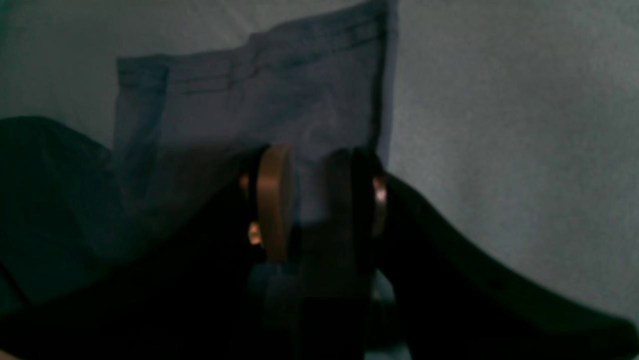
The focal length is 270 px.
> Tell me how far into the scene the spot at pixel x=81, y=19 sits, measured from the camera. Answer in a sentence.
Along the camera's viewing axis, the spot at pixel x=81, y=19 is 19.0 cm out.
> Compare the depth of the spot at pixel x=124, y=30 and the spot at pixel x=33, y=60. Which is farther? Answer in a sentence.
Depth comparison of the spot at pixel x=124, y=30 and the spot at pixel x=33, y=60: the farther is the spot at pixel x=33, y=60.
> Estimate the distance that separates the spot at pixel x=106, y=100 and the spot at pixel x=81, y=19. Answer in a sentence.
The spot at pixel x=106, y=100 and the spot at pixel x=81, y=19 are 6.4 cm apart.
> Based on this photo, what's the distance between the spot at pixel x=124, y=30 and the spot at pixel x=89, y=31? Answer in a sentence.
From the spot at pixel x=124, y=30 to the spot at pixel x=89, y=31 it is 3.5 cm.
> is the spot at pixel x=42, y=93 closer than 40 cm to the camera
yes
